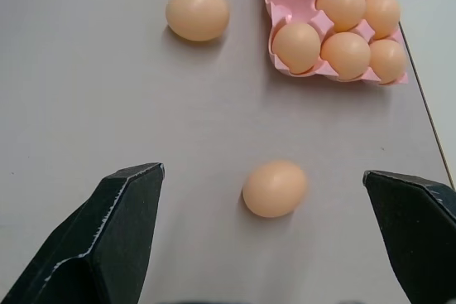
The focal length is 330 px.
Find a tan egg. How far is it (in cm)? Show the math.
Position in the image: (345, 50)
Edges: (331, 35), (364, 72)
Size in the image = √((364 - 331)² + (72 - 35)²) = 50 px
True size ≈ 4.1 cm
Depth = focal length × true size / size in the image = 330 × 4.1 / 50 = 27.1 cm
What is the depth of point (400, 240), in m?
0.083
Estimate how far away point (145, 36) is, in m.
0.242
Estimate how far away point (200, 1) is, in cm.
23.2
